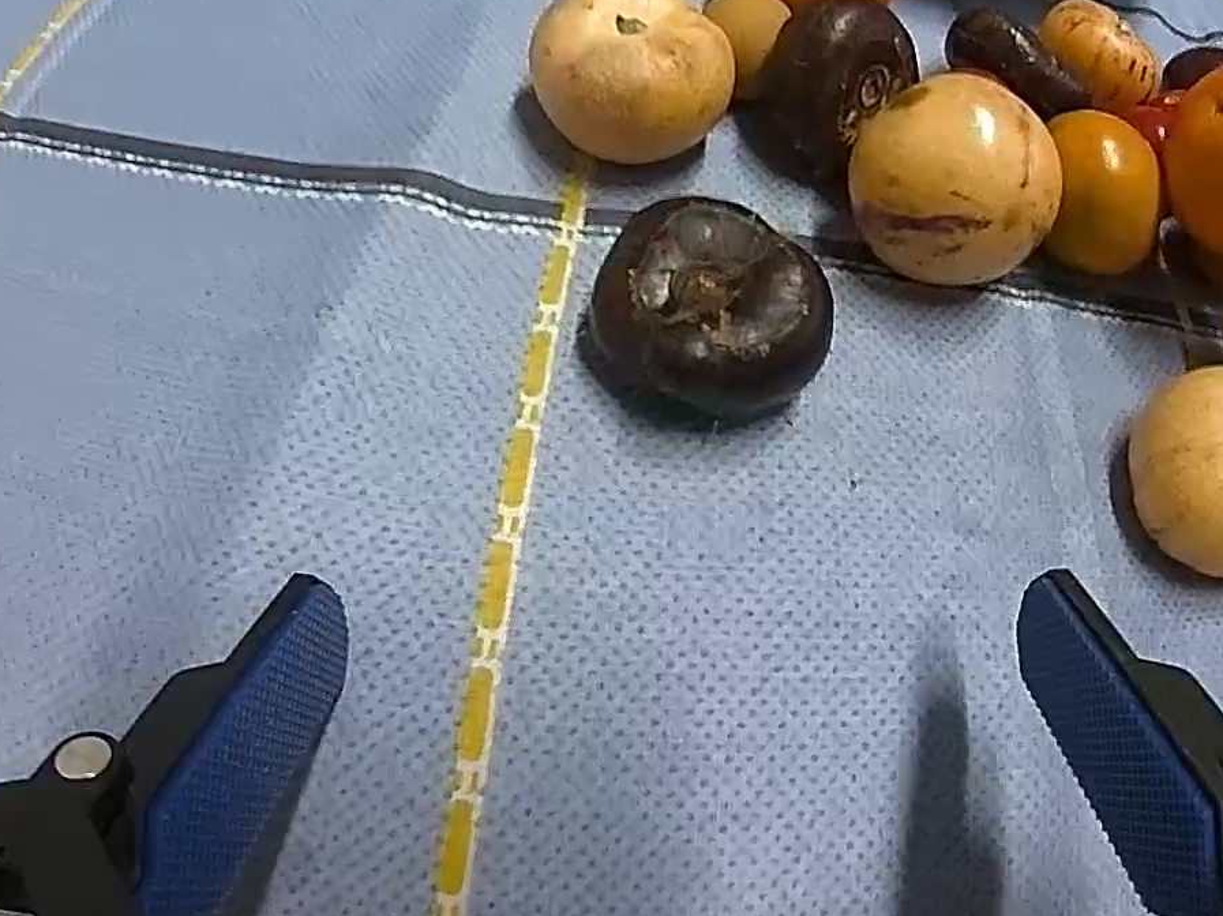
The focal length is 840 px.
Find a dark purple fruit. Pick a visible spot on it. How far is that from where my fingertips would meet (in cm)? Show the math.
Where the fingertips would meet: pixel (683, 561), depth ≈ 13.1 cm
Dark purple fruit: pixel (706, 310), depth ≈ 13.7 cm
Ahead = object depth - fingertip depth = 13.7 - 13.1 = 0.6 cm
Right of the fingertips ≈ 0.4 cm
Down from the fingertips ≈ -4.0 cm
Distance = sqrt(ahead^2 + right^2 + down^2) = sqrt(0.6^2 + 0.4^2 + (-4.0)^2) = 4.1 cm
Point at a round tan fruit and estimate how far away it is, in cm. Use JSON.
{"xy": [956, 168], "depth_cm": 15.0}
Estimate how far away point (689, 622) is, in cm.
12.7
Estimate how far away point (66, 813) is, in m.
0.053
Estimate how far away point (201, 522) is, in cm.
11.8
